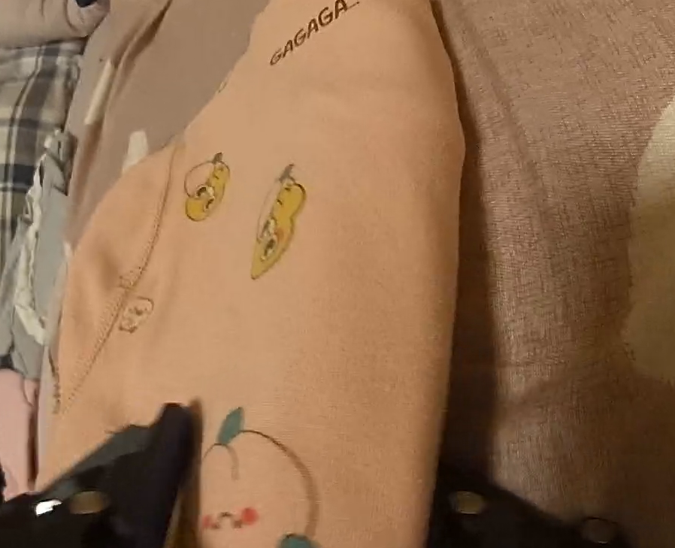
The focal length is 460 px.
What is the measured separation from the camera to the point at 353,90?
100mm

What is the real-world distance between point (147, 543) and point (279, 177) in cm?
8.4

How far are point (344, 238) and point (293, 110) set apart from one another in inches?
1.76

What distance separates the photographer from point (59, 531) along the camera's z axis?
2.33 inches

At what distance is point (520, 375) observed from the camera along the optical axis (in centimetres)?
8.1

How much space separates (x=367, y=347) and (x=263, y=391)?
0.074 ft

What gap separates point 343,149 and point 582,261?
5.3cm

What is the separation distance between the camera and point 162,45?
11.80 inches

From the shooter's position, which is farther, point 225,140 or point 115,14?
point 115,14

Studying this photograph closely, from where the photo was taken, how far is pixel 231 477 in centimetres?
8.1

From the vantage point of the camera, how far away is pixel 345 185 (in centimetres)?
9.3

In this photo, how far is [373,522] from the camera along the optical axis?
68 mm

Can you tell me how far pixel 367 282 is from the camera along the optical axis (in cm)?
8.4

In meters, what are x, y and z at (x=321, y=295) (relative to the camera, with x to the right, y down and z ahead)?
(-0.003, 0.004, 0.086)

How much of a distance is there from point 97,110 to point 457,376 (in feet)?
1.31

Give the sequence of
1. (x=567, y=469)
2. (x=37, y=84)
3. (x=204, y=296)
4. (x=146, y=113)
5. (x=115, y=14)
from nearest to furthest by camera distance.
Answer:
(x=567, y=469) < (x=204, y=296) < (x=146, y=113) < (x=115, y=14) < (x=37, y=84)

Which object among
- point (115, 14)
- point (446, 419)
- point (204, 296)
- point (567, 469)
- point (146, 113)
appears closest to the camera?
point (567, 469)

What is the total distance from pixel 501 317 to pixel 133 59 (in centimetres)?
37.7

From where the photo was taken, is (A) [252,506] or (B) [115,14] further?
(B) [115,14]

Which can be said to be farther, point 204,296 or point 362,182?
point 204,296

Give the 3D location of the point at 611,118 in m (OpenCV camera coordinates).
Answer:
(0.053, -0.030, 0.075)

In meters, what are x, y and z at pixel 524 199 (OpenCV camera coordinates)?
(0.038, -0.015, 0.088)

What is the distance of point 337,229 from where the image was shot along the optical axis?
0.09 meters
